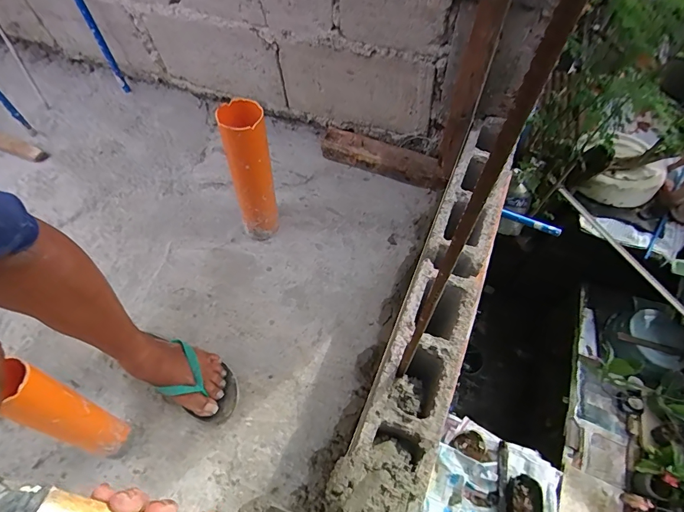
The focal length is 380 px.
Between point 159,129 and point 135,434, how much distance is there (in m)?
0.847

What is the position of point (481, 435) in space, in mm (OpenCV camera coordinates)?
(746, 965, 2040)

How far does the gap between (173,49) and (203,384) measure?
3.072 feet

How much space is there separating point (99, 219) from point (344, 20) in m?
0.749

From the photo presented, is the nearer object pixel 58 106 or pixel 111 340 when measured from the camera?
pixel 111 340

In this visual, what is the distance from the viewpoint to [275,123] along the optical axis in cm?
111.7

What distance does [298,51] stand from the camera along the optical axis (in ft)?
3.032

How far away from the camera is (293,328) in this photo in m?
0.785

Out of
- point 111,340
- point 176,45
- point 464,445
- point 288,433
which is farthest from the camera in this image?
point 464,445

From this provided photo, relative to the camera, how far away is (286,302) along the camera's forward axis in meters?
0.815

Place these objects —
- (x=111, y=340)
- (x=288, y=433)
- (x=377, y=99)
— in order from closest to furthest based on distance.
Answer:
1. (x=111, y=340)
2. (x=288, y=433)
3. (x=377, y=99)

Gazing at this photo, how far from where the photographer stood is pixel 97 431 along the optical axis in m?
0.553

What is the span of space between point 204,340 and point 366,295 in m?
0.346

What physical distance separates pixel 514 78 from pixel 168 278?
0.846 metres

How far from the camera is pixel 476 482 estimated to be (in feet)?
6.204

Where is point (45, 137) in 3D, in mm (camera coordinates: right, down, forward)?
(-871, -348, 1117)

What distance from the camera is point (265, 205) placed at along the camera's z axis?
2.607 ft

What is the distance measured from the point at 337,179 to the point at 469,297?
0.547m

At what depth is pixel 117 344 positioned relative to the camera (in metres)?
0.625

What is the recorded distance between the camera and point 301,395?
0.716 metres

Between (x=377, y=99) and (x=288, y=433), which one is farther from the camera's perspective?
(x=377, y=99)

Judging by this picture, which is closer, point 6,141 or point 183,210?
point 183,210

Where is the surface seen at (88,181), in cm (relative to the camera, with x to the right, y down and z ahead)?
(-67.9, -20.0, 101.8)
